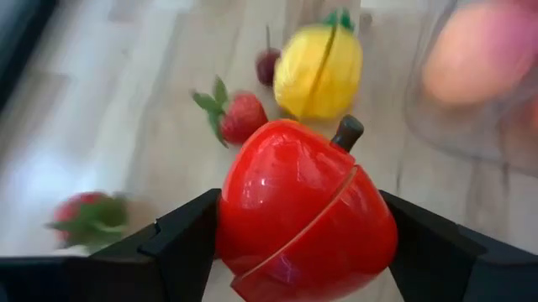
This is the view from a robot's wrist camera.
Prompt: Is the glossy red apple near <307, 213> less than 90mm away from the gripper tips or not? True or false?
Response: true

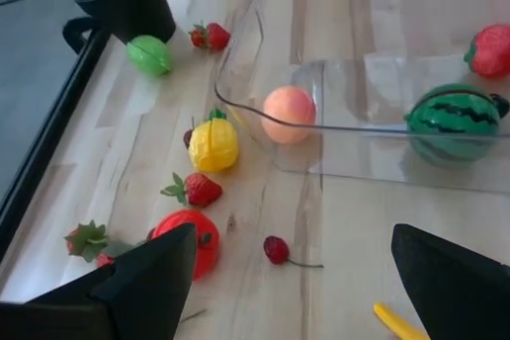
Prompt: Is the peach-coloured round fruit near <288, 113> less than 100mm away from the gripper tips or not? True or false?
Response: false

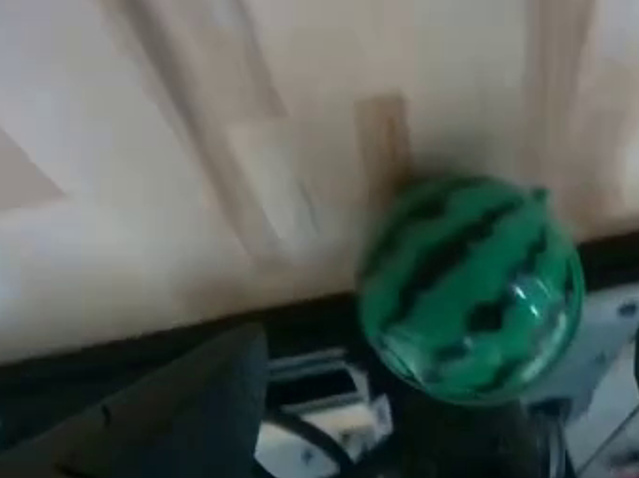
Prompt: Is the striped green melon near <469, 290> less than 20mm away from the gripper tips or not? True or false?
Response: false

